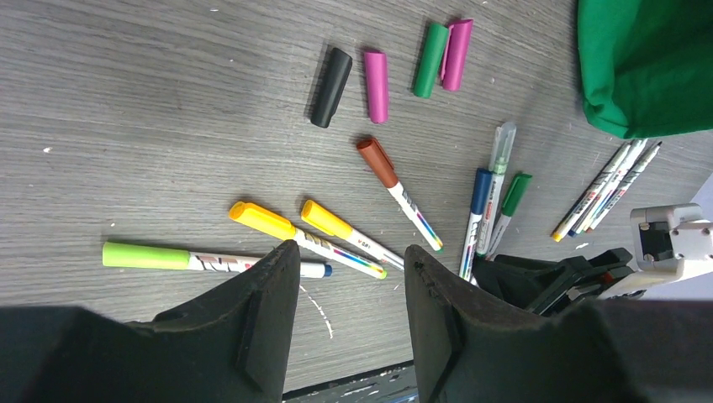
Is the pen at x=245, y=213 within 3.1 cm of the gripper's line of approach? Nope
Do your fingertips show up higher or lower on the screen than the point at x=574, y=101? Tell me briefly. The fingertips are lower in the 2D image.
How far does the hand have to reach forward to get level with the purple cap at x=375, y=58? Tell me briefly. I'd say 10.3 cm.
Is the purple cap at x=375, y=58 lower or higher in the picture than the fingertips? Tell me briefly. The purple cap at x=375, y=58 is higher in the picture.
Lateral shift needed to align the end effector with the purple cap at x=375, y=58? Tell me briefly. 1.3 cm to the right or so.
